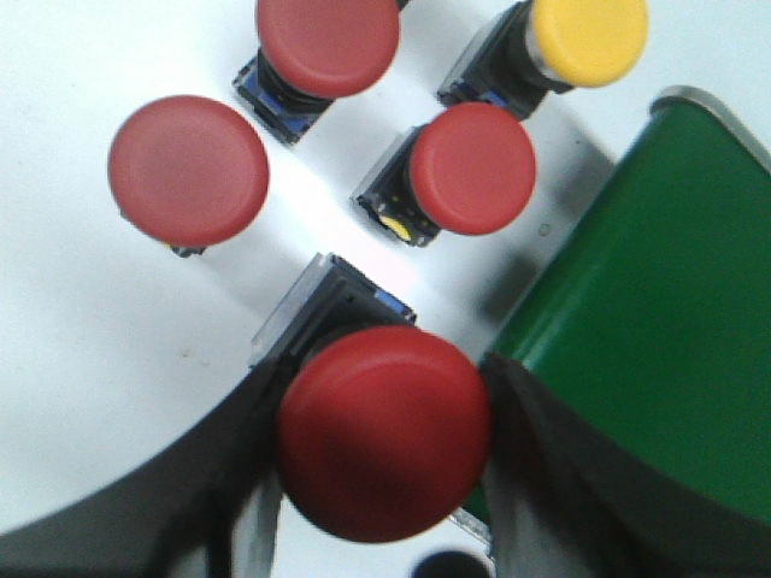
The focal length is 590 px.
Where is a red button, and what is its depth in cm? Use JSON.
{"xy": [188, 161], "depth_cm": 14.8}
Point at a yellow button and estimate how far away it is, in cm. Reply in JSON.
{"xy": [590, 41], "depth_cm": 17.7}
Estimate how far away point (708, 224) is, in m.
0.20
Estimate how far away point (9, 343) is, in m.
0.20
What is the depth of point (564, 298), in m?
0.19
